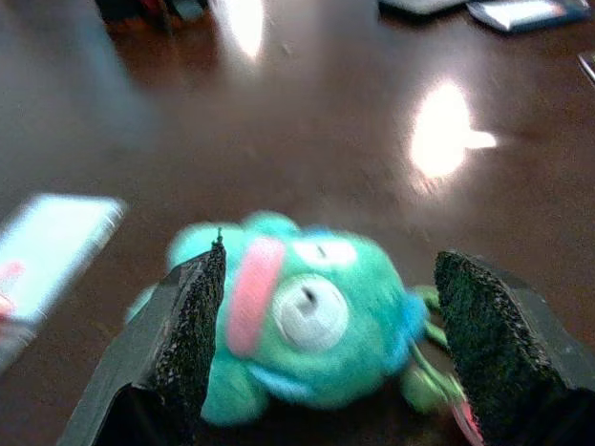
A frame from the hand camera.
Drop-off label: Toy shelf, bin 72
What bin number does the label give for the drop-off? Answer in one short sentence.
The label gives bin 72.
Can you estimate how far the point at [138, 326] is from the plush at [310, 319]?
2.3 inches
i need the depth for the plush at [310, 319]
4.8 inches
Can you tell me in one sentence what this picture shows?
A teal plush toy with a pink stripe and a big round eye lies on a shiny dark table between two black gripper fingers, with a few blurry items around it.
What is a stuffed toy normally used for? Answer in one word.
Play
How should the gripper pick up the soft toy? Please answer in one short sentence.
Close the fingers gently around its body, since it is soft and will squash.
